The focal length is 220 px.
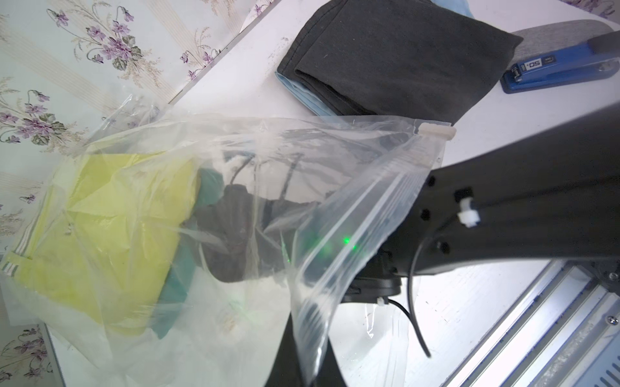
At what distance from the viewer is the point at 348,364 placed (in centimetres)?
31.7

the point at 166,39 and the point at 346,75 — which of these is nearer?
the point at 346,75

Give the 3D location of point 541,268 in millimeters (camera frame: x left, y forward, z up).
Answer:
(-328, 303, -101)

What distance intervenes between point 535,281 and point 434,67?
312 mm

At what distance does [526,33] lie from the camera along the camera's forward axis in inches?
13.85

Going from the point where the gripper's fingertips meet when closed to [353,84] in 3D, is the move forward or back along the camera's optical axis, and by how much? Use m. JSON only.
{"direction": "forward", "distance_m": 0.218}

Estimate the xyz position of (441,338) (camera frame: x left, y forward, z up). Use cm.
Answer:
(-18.9, 30.3, -19.4)

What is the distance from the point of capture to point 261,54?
0.50 metres

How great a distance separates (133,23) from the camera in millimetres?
396

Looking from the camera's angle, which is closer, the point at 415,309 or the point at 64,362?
the point at 415,309

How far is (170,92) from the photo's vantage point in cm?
51.3

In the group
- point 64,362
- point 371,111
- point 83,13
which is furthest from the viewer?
point 64,362

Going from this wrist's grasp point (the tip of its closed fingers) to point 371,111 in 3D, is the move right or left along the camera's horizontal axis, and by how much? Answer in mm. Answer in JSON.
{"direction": "right", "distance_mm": 91}

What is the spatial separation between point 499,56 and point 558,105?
15.5cm

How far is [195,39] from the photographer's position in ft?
1.59

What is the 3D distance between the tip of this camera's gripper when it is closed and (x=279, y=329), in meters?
0.28

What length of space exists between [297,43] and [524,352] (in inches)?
20.99

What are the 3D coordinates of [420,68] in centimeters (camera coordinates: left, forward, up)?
(-16.4, 31.1, 16.4)

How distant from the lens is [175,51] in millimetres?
469

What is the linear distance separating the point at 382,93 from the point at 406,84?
0.118ft

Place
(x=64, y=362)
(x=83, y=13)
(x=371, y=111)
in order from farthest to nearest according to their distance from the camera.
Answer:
(x=64, y=362) → (x=83, y=13) → (x=371, y=111)

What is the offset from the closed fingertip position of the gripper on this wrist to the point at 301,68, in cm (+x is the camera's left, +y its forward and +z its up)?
(0.9, 24.5, 23.0)

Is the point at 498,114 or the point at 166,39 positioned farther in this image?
the point at 166,39

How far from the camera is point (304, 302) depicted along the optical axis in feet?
0.30

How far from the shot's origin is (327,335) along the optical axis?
0.07 m

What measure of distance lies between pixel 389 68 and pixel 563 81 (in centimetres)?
29.4
